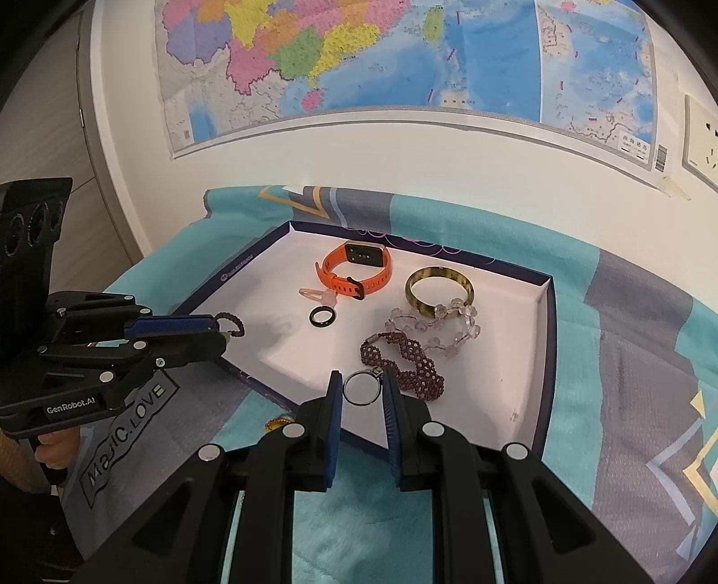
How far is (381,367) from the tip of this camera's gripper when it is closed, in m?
0.06

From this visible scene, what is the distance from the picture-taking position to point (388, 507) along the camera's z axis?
0.405 feet

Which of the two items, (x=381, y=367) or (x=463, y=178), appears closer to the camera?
(x=381, y=367)

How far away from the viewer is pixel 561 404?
149mm

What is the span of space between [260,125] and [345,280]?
0.33 meters

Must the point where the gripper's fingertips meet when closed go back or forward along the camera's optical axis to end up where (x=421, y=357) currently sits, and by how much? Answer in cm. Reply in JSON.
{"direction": "forward", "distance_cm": 5.7}

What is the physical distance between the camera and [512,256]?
0.27 m

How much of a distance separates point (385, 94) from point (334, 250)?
0.642 feet

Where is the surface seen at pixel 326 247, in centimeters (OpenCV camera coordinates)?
(-3.9, -7.2, 30.7)

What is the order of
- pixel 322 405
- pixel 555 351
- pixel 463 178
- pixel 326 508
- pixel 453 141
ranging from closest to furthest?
pixel 322 405, pixel 326 508, pixel 555 351, pixel 453 141, pixel 463 178

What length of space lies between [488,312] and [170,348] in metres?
0.23

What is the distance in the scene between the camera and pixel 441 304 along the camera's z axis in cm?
23.0

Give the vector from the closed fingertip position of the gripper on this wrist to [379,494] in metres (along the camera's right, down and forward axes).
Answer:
(0.010, 0.067, 0.001)

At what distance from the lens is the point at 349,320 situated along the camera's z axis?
22.8 cm

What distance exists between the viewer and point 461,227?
0.28 m

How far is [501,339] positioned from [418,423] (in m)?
0.14

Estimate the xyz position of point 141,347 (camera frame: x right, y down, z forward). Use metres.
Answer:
(-0.103, 0.017, 0.099)

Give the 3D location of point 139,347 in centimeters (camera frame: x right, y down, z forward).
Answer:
(-10.5, 1.7, 9.9)

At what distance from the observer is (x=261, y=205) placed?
0.43 m

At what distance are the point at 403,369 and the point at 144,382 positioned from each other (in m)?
0.16

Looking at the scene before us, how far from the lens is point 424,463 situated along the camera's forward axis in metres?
0.07

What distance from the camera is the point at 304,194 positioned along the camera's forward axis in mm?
372

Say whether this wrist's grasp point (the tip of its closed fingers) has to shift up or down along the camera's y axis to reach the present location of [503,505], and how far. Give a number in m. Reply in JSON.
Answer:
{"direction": "down", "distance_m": 0.017}

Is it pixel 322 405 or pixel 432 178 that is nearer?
pixel 322 405

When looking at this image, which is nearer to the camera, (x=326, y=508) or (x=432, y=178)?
(x=326, y=508)

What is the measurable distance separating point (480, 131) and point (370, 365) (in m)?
0.25

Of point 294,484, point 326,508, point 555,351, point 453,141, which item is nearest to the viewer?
point 294,484
